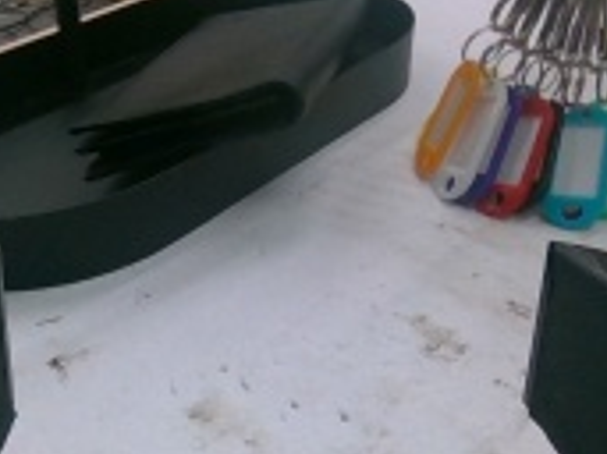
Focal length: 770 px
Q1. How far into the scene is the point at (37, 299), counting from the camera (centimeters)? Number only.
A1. 25.6

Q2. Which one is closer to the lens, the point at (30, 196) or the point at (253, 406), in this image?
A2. point at (253, 406)

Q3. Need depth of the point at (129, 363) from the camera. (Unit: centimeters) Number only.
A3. 22.9

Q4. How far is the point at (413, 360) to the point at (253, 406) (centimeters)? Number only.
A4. 5.0

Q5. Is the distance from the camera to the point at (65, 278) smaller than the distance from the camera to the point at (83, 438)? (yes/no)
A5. No

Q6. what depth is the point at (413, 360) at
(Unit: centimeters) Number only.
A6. 23.2

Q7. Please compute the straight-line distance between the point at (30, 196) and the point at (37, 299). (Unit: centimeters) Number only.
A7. 7.2

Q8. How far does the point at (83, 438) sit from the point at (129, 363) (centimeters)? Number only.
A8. 3.2

